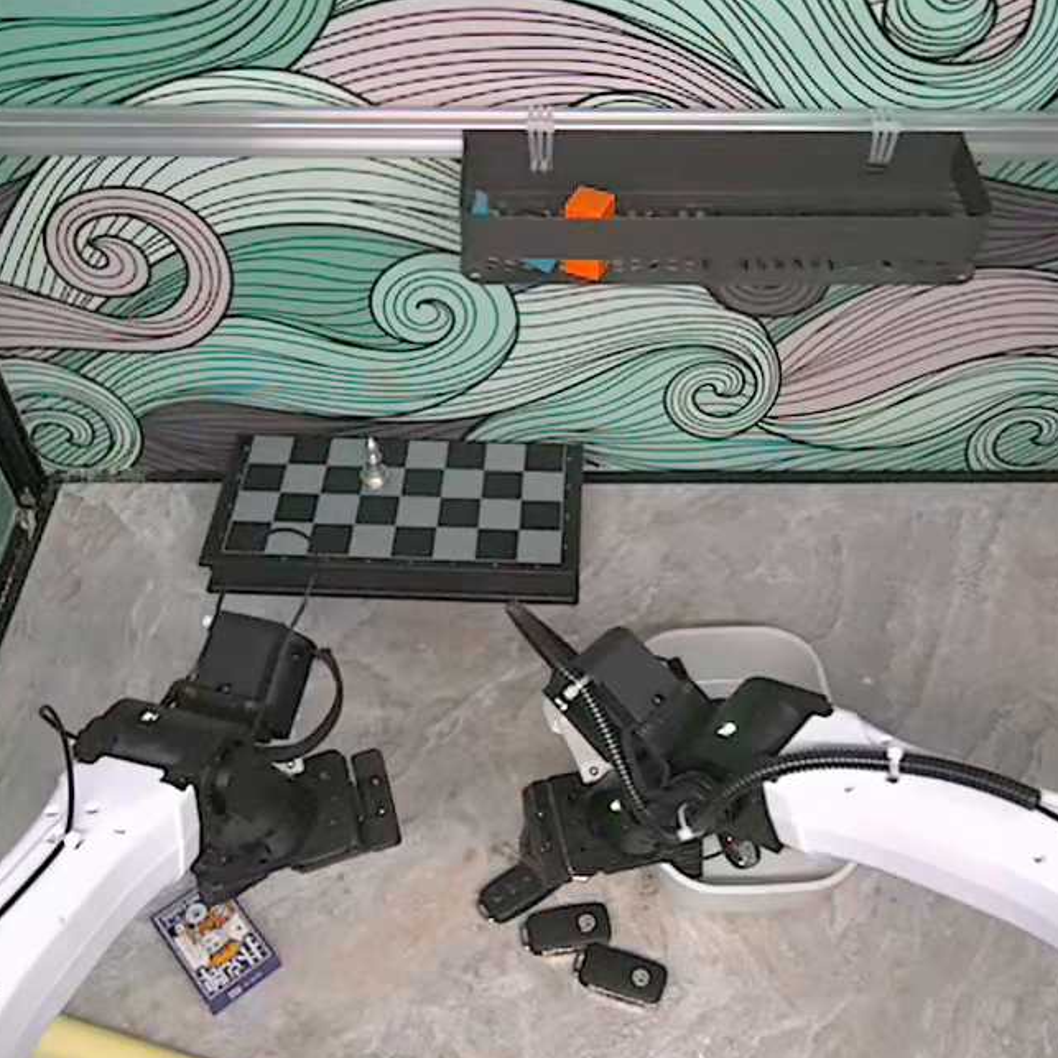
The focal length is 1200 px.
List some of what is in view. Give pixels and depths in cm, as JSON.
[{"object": "orange block in tray", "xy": [583, 201], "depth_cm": 88.9}, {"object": "black chessboard", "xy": [466, 519], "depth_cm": 115.3}]
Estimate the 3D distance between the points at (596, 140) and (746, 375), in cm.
32.9
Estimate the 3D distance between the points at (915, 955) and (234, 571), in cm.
68.1
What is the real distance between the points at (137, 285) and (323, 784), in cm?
57.4
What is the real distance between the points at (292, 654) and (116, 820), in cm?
17.7
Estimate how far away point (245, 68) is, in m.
0.950
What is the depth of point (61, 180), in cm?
102.2
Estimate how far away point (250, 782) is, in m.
0.632
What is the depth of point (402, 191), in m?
1.031
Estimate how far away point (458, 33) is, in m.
0.930
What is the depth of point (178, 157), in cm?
101.5
